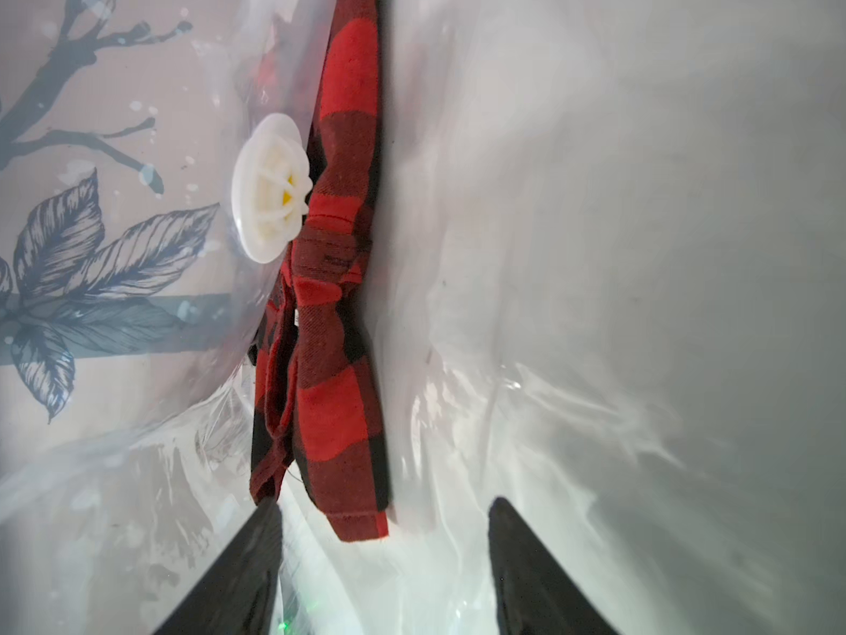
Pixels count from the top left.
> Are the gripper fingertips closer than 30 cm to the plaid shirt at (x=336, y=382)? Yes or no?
yes
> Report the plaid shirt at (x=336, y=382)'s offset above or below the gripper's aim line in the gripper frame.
down 3.8 cm
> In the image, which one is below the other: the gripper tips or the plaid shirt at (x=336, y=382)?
the gripper tips
